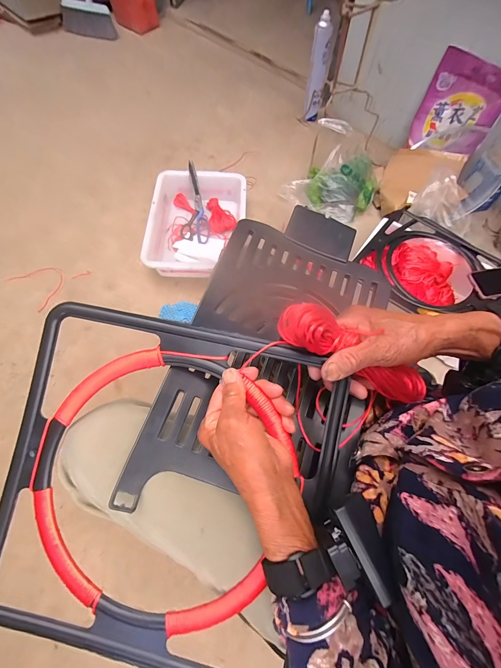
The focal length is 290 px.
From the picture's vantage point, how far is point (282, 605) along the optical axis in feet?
0.678

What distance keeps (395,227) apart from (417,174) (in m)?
0.362

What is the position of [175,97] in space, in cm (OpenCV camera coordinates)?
(-37.5, -116.4, 147.9)

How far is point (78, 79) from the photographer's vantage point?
1586mm

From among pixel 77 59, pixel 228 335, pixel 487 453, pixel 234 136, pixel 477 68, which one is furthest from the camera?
pixel 77 59

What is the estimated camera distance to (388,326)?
277mm

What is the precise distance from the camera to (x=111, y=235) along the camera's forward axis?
1.044 metres

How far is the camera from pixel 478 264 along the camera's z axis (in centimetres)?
83.0

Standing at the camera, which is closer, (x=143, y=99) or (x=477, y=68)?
(x=477, y=68)

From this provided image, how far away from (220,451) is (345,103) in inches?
62.39

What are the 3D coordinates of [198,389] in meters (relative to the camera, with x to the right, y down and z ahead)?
(-0.058, 0.064, 0.319)

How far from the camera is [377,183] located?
112.0cm

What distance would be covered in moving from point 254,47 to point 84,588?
2.342m

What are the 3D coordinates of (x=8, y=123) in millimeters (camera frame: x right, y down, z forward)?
(-1173, -1014, 1433)

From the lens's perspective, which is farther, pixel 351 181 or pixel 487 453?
pixel 351 181

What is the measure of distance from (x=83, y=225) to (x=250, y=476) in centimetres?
115.3

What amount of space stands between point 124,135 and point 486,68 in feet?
4.426

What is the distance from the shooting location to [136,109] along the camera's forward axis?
1.439m

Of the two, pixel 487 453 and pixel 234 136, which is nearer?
pixel 487 453

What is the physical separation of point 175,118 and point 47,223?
30.62 inches

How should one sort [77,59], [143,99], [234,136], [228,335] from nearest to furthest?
[228,335] < [234,136] < [143,99] < [77,59]

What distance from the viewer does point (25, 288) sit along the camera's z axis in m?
0.902

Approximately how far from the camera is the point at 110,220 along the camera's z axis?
1085 millimetres
